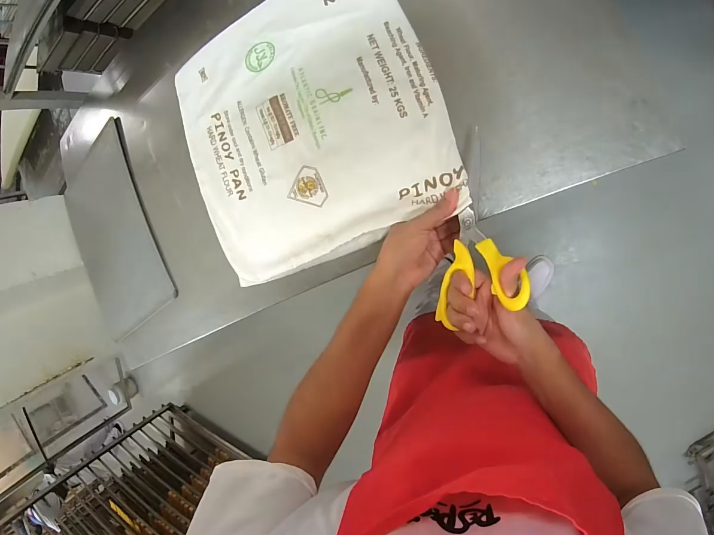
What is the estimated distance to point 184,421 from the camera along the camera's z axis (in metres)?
2.291

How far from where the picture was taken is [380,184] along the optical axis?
19.18 inches

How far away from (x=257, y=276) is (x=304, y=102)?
277 millimetres

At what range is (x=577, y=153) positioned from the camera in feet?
1.297

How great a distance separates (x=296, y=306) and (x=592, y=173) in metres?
1.207

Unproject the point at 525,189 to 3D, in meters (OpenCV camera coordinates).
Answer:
(0.214, -0.105, 0.431)

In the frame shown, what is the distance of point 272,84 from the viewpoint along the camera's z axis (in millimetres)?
520

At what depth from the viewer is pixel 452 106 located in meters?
0.436

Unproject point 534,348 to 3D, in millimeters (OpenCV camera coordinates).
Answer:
(192, 85, 359)

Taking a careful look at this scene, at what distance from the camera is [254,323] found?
62.48 inches

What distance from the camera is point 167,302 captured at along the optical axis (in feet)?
2.345

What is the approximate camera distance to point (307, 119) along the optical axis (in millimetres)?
510

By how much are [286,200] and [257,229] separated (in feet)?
0.235

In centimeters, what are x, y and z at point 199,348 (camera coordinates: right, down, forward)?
(-91.8, 44.4, 194.6)

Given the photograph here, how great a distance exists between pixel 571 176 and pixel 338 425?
425 mm

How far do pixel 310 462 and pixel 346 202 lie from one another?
34.6 cm

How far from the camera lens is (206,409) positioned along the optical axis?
90.48 inches

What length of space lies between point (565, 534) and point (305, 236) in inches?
19.18
